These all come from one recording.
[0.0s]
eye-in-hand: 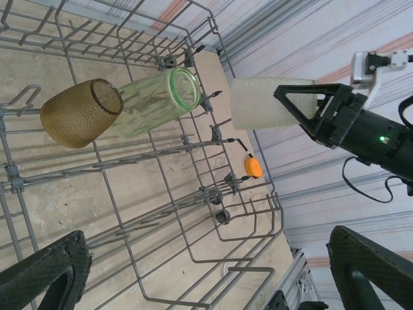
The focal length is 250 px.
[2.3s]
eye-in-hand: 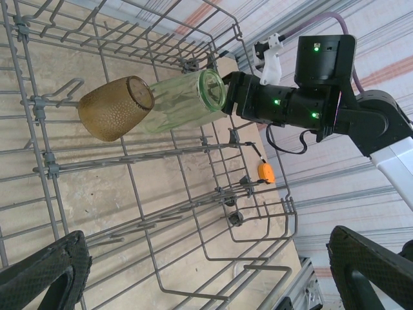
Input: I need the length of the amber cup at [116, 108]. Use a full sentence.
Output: The object referred to as the amber cup at [116, 108] is roughly 0.099 m long.
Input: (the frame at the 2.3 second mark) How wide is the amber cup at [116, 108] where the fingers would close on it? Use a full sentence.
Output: The width across the amber cup at [116, 108] works out to 0.066 m.
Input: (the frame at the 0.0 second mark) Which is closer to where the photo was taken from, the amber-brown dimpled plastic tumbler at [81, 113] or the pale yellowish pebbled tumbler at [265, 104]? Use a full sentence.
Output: Between the pale yellowish pebbled tumbler at [265, 104] and the amber-brown dimpled plastic tumbler at [81, 113], the nearer to the camera turns out to be the amber-brown dimpled plastic tumbler.
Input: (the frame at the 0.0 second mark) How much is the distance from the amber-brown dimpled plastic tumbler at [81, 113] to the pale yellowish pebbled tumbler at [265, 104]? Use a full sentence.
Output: Measured point to point, the amber-brown dimpled plastic tumbler at [81, 113] and the pale yellowish pebbled tumbler at [265, 104] are 0.235 m apart.
